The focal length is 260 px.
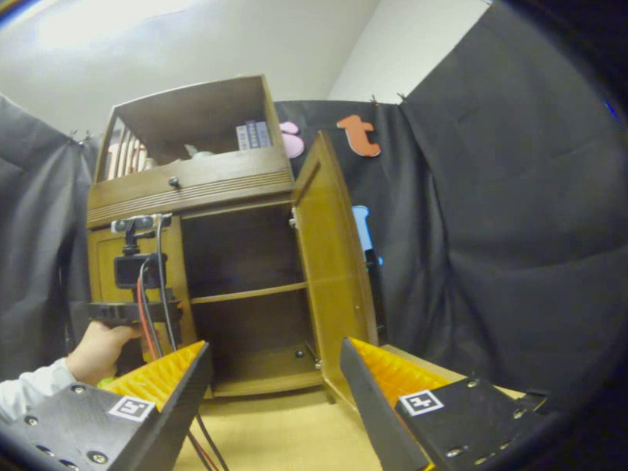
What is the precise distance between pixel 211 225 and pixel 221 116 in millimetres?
473

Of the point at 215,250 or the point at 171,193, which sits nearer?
the point at 171,193

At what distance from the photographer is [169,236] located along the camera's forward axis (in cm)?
42.3

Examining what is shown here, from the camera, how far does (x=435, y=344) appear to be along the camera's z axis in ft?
2.68

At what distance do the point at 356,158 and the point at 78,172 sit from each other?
1.12 m

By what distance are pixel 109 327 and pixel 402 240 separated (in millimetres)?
869

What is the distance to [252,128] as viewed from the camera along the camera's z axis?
2.111 ft

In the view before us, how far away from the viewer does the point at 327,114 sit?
93.3 centimetres

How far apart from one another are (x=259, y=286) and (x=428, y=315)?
2.119 feet

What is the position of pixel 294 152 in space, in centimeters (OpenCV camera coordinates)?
(-6.6, -35.2, 88.1)

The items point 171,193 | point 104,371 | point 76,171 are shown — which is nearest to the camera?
point 104,371

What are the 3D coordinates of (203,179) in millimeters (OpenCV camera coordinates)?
(-221, -133, 456)

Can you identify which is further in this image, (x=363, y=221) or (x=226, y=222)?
(x=363, y=221)

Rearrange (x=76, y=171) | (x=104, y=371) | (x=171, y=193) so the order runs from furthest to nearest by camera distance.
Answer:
1. (x=76, y=171)
2. (x=171, y=193)
3. (x=104, y=371)

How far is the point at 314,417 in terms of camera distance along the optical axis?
13.39 inches

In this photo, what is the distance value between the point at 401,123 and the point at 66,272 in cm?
154.9

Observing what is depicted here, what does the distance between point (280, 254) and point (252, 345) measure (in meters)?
0.31

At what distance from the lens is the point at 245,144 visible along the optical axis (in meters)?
0.63

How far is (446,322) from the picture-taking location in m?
0.82

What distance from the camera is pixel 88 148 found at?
0.64 metres

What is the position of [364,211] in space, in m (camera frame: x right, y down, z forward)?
(0.185, -0.098, 0.894)

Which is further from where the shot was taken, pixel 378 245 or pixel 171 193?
pixel 378 245

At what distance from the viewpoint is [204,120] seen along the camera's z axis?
0.70m
